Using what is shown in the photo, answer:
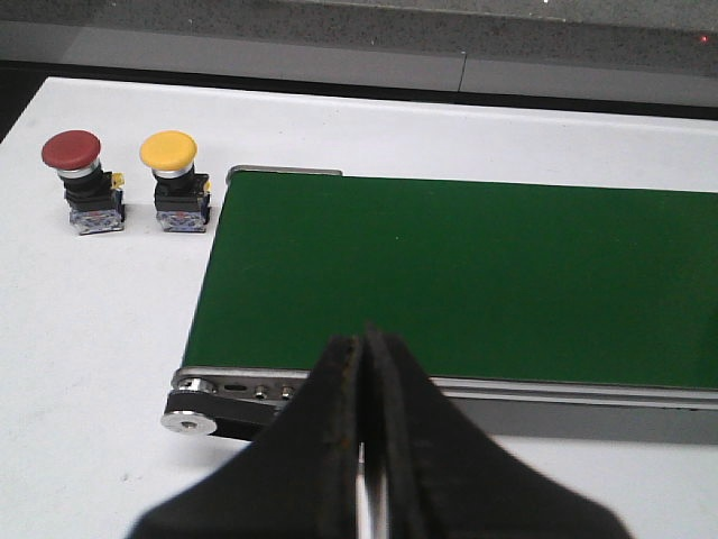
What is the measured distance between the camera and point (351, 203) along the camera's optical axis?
1.211 ft

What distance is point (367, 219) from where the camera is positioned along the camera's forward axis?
14.19 inches

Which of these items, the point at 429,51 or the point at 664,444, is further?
the point at 429,51

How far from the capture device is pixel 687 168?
506mm

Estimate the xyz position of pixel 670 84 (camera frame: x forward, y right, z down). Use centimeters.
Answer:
(53.5, 29.9, -15.4)

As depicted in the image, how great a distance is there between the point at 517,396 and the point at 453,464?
246 mm

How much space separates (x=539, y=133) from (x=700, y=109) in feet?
0.57

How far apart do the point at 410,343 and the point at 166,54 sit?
39.8 centimetres

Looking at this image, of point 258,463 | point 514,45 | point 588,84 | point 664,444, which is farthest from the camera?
point 588,84

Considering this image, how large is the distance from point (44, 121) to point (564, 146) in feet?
1.58

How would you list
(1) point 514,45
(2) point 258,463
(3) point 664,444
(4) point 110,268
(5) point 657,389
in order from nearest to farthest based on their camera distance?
1. (2) point 258,463
2. (5) point 657,389
3. (3) point 664,444
4. (4) point 110,268
5. (1) point 514,45

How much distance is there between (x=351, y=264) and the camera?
1.107 feet

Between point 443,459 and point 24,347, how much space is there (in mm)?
376

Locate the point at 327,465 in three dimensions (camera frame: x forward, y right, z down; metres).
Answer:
(0.066, -0.004, 0.026)

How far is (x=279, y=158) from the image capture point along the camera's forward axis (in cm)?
49.3

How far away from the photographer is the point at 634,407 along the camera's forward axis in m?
0.30

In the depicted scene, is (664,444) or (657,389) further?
(664,444)

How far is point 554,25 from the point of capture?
483 mm

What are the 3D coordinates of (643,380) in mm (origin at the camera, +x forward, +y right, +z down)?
(295, 150, 72)

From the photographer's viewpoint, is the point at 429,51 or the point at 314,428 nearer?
the point at 314,428

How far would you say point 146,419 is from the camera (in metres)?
0.34

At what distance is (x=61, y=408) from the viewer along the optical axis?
33.8 cm

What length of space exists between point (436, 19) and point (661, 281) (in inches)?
11.38
